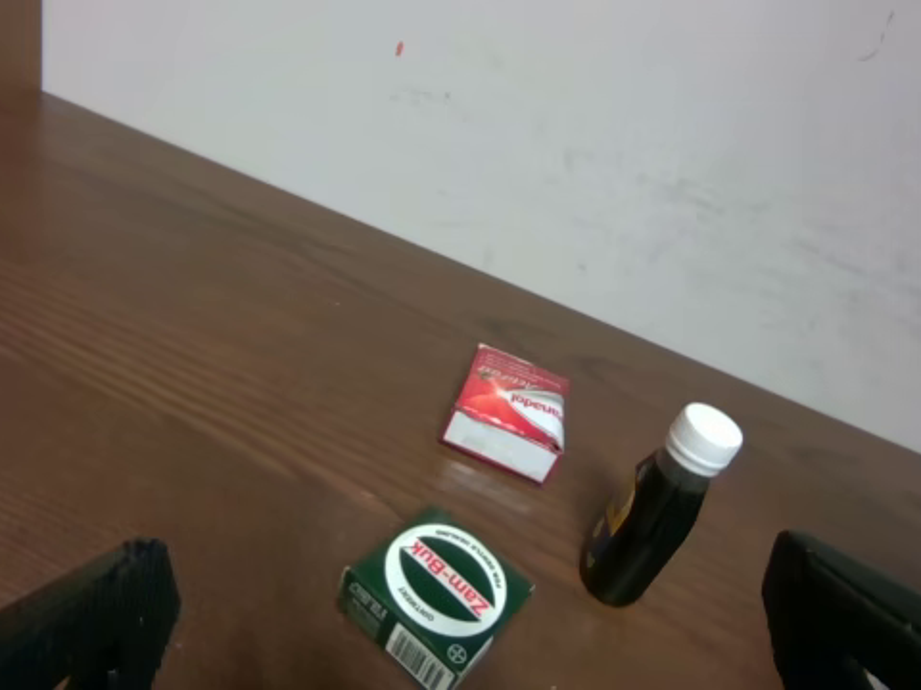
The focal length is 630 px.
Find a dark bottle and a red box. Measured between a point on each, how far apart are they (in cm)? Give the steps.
Dark bottle: pixel (639, 529), depth ≈ 29.9 cm
Red box: pixel (503, 424), depth ≈ 36.6 cm
Gap in the image plane ≈ 7.4 cm
Depth gap = 36.6 − 29.9 = 6.7 cm
Straight-line distance = √(gap in the image plane² + depth gap²) = √(7.4² + 6.7²) = 10.0 cm
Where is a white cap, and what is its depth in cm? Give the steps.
Pixel: (705, 434)
Edges: (676, 422), (732, 459)
Span in pixels = √((732 − 676)² + (459 − 422)²) = 67 px
Physical span ≈ 2.9 cm
Distance from the camera = focal length × physical span / span in pixels = 630 × 2.9 / 67 = 27.3 cm
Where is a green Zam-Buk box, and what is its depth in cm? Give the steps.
Pixel: (432, 593)
Edges: (380, 546), (488, 645)
Span in pixels = √((488 − 380)² + (645 − 546)²) = 147 px
Physical span ≈ 6.0 cm
Distance from the camera = focal length × physical span / span in pixels = 630 × 6.0 / 147 = 25.7 cm
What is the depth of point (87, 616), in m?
0.074
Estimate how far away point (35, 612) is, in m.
0.068
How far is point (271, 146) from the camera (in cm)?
60.0
